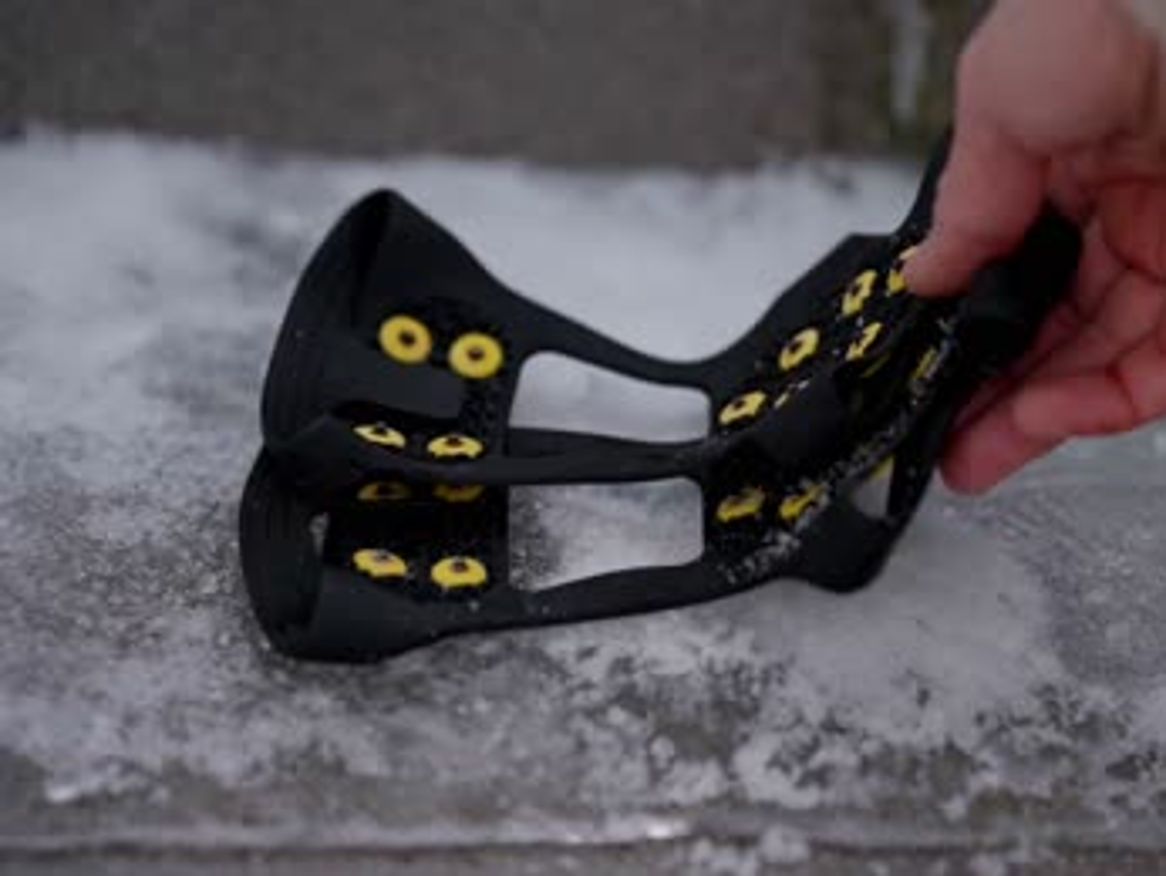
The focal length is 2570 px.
The span of the black ice cleat @ 449,443 from edge to edge is 10.7 cm.
The estimated depth of the black ice cleat @ 449,443 from the camera is 62.7 cm.
